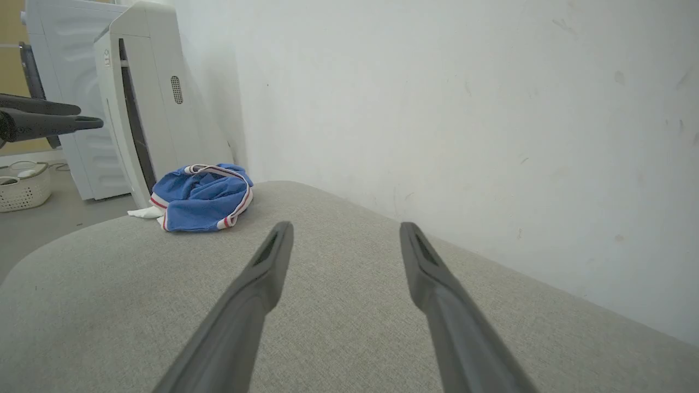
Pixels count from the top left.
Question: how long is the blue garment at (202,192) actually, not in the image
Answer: Measured end to end, the blue garment at (202,192) is approximately 6.2 inches.

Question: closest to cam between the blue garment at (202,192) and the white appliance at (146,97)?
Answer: Depth-wise, of the blue garment at (202,192) and the white appliance at (146,97), the nearer is the blue garment.

